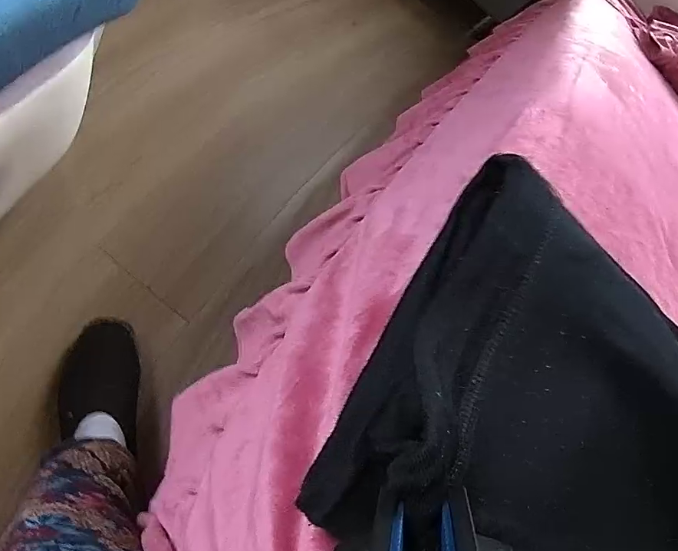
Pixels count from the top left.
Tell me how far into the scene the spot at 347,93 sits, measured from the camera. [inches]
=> 36.1 in.
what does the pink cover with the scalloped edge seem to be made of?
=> it looks like a soft, plush fabric.
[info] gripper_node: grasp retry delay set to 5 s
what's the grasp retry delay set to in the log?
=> 5 s
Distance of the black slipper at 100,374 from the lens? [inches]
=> 17.4 in.
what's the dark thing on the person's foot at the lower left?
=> a black slipper or shoe
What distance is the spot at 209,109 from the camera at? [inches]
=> 28.8 in.
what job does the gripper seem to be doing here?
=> it seems to be handling or folding a piece of black clothing on a pink cover.
